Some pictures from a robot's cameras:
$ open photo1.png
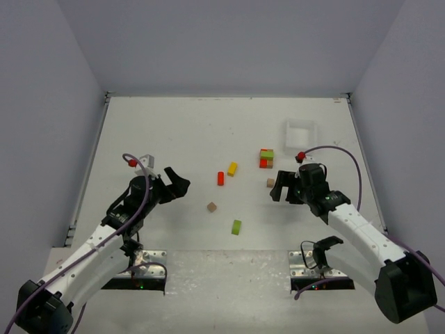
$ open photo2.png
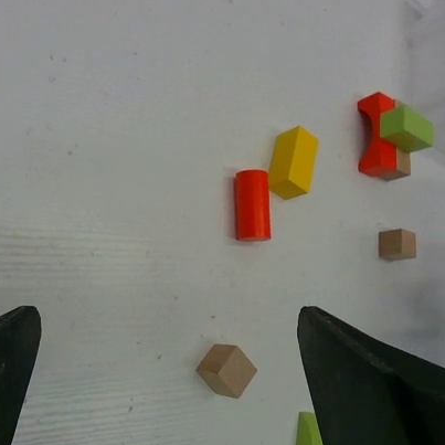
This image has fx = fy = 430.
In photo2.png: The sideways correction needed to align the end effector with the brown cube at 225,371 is 1.3 in right.
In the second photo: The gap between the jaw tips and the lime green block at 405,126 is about 14.2 in.
